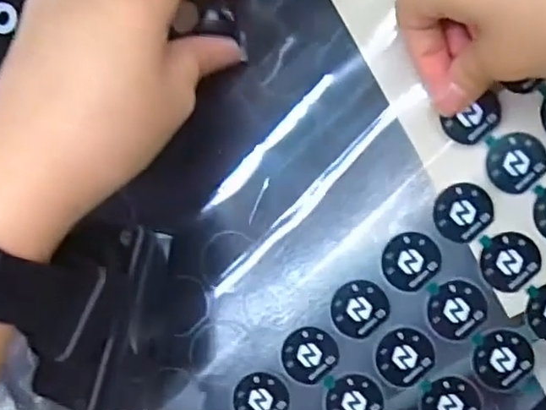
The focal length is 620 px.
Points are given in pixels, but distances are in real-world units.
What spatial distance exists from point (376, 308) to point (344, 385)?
0.036 meters

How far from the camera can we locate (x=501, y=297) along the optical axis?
24.0 cm

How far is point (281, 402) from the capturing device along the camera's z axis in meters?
0.262

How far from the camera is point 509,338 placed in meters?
0.239

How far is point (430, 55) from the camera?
23.8 centimetres

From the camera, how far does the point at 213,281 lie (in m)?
0.275

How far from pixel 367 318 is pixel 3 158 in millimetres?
144

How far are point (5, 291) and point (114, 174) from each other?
4.9 centimetres

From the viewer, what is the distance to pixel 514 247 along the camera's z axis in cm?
23.8

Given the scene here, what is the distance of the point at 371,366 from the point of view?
0.253m

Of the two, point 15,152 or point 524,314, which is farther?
point 524,314

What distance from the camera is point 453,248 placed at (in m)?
0.244

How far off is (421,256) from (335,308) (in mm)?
41

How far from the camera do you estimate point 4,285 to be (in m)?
0.201

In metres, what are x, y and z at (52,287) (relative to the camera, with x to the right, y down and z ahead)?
(-0.074, 0.028, 0.220)

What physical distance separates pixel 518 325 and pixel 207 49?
6.65 inches

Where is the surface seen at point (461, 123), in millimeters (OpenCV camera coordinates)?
(75, -33, 241)

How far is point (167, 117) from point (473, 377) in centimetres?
15.7

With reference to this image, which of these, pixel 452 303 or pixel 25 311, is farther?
pixel 452 303

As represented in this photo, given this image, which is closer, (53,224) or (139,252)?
(53,224)

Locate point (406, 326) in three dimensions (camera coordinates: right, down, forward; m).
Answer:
(0.055, 0.050, 0.249)
